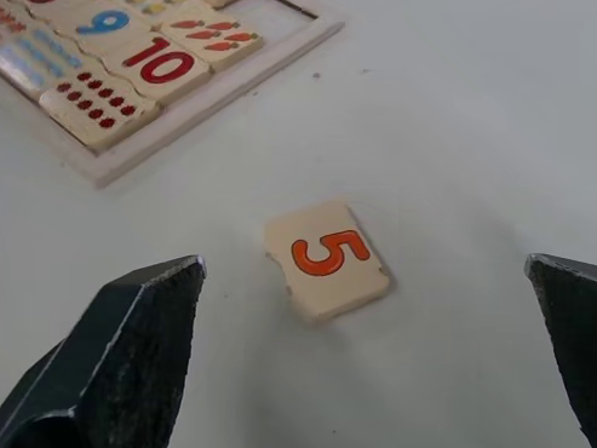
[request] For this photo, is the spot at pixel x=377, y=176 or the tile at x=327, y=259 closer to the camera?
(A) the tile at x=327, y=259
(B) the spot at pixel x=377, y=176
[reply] A
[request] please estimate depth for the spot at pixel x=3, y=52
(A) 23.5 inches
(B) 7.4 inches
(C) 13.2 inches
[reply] B
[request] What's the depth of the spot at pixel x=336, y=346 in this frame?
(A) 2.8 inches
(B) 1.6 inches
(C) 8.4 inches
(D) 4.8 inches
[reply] D
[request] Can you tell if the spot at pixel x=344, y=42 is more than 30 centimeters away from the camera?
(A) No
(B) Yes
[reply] A
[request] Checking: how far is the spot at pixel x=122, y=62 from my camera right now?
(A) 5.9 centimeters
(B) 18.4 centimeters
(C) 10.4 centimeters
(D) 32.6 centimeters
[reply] B
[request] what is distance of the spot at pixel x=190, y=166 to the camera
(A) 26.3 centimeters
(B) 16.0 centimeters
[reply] B
